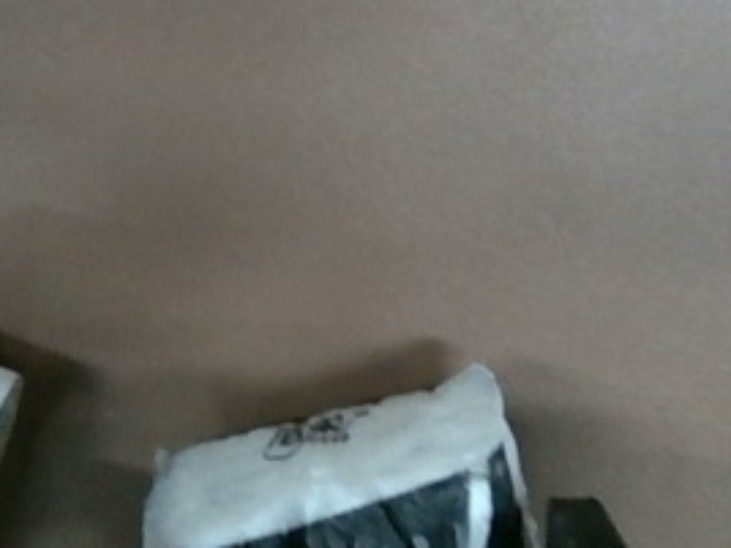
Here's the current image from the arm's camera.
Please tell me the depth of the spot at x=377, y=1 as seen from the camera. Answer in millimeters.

about 143 mm

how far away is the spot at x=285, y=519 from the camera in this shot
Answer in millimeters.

about 142 mm

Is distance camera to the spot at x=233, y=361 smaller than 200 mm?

yes

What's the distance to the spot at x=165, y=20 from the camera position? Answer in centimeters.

about 14.3 cm

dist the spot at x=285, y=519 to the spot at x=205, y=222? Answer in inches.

about 1.7 in

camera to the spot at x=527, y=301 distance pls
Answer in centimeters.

about 16.0 cm

